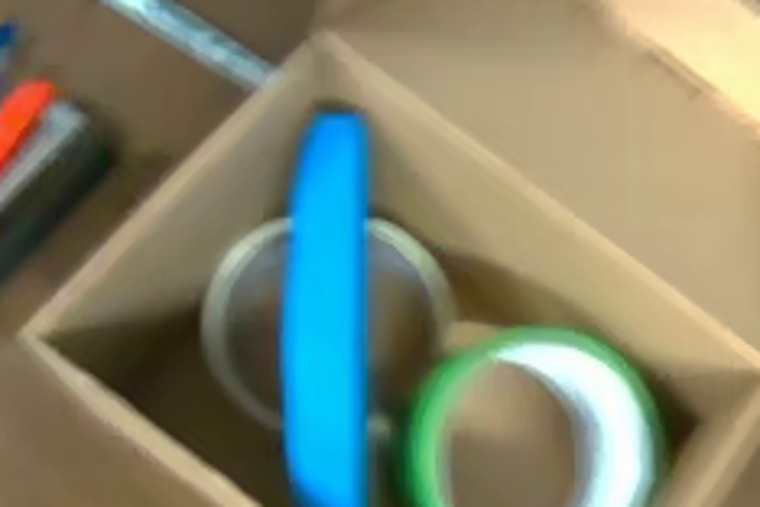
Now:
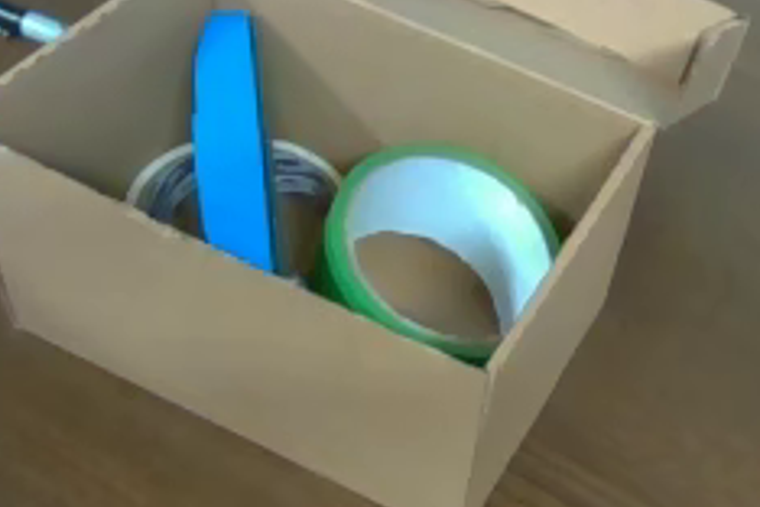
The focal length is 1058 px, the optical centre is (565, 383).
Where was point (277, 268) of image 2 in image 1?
[361, 491]
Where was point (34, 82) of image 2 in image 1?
[120, 261]
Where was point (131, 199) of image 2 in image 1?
[217, 291]
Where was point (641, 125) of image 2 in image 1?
out of view
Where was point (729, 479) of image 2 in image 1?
out of view
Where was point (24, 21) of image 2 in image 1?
out of view
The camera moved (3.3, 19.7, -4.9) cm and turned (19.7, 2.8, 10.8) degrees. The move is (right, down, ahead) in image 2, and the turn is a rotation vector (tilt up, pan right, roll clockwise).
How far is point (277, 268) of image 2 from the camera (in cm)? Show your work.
Same point in image 1: (361, 491)
Lens distortion: small
Corrected for the turn = (361, 491) rotated by (-19.7, -2.8, -10.8) degrees = (345, 938)
Parallax in y = 938 - 268 = 670 px
Pixels from centre = 938 - 383 = 555 px
Depth = (focal length * move down - pixels from centre * move ahead) / parallax = (1058 * 19.7 - 555 * (-4.9)) / 670 = (20842.6 - (-2719.5)) / 670 = 23562.1 / 670 = 35.2 cm
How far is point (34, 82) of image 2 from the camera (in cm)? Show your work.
Same point in image 1: (120, 261)
Lens distortion: small
Corrected for the turn = (120, 261) rotated by (-19.7, -2.8, -10.8) degrees = (61, 726)
Parallax in y = 726 - 82 = 644 px
Pixels from centre = 726 - 383 = 343 px
Depth = (focal length * move down - pixels from centre * move ahead) / parallax = (1058 * 19.7 - 343 * (-4.9)) / 644 = (20842.6 - (-1680.7)) / 644 = 22523.3 / 644 = 35.0 cm
